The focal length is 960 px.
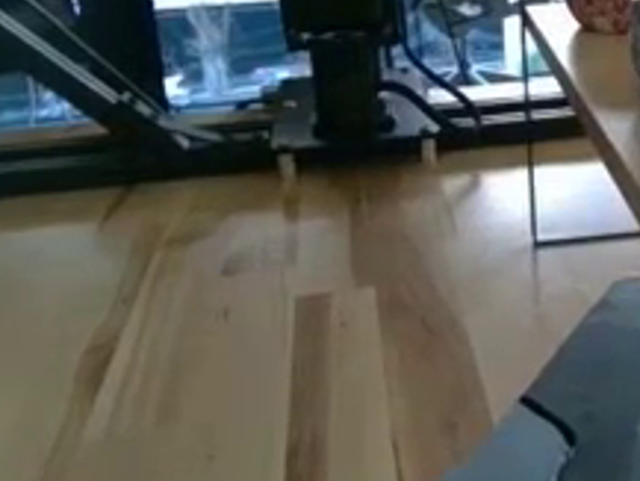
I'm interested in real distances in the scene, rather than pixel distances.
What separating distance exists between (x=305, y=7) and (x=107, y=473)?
391 mm

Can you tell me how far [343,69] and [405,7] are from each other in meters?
0.072

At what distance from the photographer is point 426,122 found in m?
0.761

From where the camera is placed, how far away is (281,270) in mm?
600

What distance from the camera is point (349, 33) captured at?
2.391 ft

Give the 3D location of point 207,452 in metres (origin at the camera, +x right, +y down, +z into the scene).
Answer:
(-0.044, 0.089, 0.442)

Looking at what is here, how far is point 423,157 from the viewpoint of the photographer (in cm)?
75.3

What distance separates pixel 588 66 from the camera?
0.398 meters

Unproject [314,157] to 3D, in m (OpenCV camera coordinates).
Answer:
(-0.002, -0.064, 0.760)

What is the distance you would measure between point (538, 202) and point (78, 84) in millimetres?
345

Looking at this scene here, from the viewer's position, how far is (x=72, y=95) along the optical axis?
2.472 feet

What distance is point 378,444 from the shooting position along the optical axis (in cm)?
42.6

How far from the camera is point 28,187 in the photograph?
2.567 feet

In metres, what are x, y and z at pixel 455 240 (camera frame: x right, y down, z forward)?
(0.086, 0.000, 0.606)

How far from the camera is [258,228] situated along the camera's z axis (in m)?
0.663

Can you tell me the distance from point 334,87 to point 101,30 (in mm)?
451

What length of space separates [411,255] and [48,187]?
31.5 cm

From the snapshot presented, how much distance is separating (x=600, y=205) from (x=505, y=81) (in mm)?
267
